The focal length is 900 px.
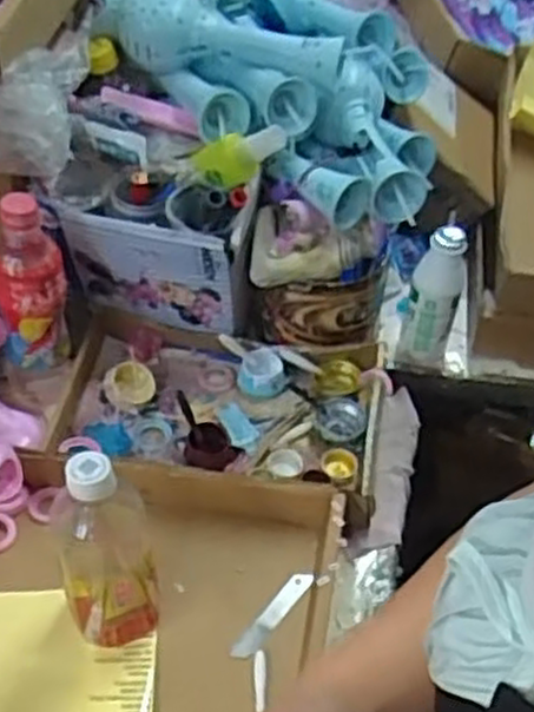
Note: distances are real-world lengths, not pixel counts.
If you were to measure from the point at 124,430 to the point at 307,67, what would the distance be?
0.368 m

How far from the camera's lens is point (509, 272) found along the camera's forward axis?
88.4cm

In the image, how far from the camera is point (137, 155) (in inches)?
32.85

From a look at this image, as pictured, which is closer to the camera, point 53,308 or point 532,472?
point 53,308

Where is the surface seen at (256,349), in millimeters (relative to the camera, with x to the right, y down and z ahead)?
(-10, -5, 902)

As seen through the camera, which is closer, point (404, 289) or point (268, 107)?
point (268, 107)

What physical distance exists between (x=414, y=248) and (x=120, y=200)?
0.355m

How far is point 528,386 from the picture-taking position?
934 millimetres

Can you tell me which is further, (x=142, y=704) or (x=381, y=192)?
(x=381, y=192)

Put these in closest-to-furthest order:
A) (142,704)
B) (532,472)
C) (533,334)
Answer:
(142,704) → (533,334) → (532,472)

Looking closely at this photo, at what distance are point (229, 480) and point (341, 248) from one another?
231 mm

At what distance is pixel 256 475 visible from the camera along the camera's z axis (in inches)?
32.09

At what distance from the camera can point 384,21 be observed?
92.1 cm

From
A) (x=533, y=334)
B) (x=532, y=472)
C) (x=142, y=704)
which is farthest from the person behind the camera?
(x=532, y=472)

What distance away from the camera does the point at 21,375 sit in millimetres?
877

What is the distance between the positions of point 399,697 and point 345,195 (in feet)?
1.758

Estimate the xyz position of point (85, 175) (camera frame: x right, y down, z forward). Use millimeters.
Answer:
(-159, -156, 841)

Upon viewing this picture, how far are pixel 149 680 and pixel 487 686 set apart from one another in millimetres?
443

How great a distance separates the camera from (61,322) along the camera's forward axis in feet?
2.702

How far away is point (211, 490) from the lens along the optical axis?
786 millimetres

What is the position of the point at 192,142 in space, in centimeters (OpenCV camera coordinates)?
(-6.6, -19.1, 86.2)

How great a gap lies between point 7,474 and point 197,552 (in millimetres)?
170

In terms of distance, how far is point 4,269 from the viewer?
0.783m
